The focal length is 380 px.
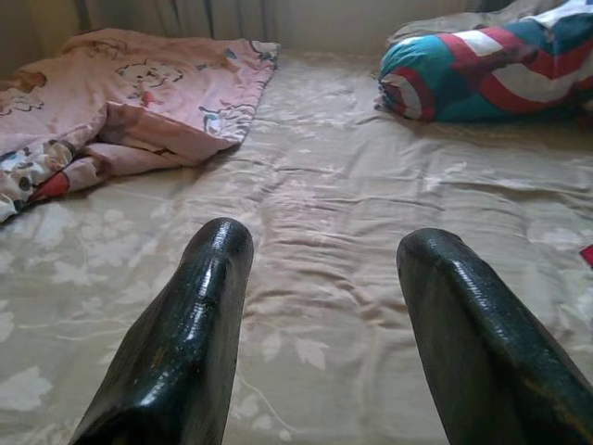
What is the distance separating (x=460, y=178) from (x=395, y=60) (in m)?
0.347

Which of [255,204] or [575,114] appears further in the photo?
[575,114]

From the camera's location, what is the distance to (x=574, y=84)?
0.816 meters

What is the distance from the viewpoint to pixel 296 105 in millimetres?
956

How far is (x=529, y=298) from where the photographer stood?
1.542 ft

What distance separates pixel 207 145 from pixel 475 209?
0.488 m

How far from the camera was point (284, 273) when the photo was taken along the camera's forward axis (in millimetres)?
489

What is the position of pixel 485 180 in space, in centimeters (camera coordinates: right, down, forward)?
(36.1, -8.1, 70.6)

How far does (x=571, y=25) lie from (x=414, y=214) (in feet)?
1.900

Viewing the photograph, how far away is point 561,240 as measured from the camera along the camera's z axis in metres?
0.579

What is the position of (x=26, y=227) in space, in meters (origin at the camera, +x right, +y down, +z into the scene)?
(-0.379, 0.006, 0.520)

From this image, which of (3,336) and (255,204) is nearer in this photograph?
(3,336)

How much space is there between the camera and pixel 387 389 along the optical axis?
14.43 inches

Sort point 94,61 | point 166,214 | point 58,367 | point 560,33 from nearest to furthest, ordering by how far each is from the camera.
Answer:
1. point 58,367
2. point 166,214
3. point 560,33
4. point 94,61

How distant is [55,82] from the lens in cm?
91.6

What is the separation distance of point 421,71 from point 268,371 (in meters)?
0.737

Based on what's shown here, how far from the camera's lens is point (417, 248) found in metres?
0.092

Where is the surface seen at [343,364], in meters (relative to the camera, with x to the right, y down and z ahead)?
(0.048, 0.147, 0.386)

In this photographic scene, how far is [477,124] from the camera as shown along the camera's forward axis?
2.917 feet

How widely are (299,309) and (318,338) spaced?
0.045 meters

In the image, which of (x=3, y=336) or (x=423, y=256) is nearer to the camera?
(x=423, y=256)

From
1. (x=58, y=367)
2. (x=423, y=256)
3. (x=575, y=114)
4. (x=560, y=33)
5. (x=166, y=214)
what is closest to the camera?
(x=423, y=256)

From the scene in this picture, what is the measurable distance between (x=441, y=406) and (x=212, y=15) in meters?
1.555
